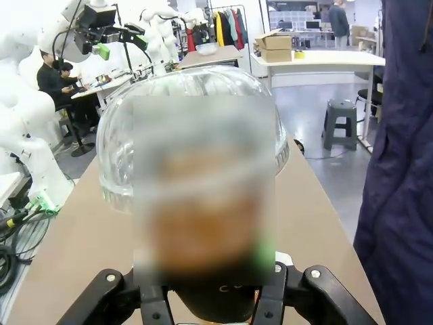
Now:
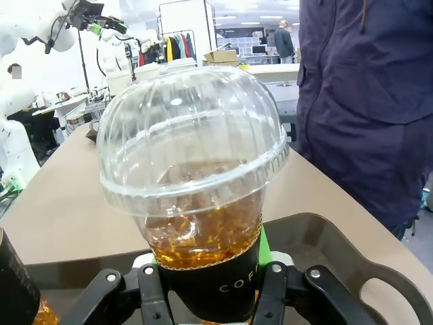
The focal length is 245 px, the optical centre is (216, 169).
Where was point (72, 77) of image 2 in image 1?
[113, 58]
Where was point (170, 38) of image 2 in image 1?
[220, 14]
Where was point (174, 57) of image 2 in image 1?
[224, 34]
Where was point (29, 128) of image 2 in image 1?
[69, 108]
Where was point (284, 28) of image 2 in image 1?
[339, 6]
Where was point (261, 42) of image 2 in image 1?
[315, 17]
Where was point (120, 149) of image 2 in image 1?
moved
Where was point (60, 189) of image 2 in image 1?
[76, 262]
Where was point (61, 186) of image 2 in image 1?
[77, 255]
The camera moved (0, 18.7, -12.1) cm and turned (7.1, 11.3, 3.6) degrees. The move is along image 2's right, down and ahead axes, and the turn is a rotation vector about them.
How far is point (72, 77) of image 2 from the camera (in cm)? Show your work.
In image 1: (113, 58)
Lens distortion: too large to triangulate
Depth by eye: about 218.6 cm
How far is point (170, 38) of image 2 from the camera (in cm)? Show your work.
In image 1: (220, 14)
Lens distortion: too large to triangulate
Depth by eye: about 374.3 cm
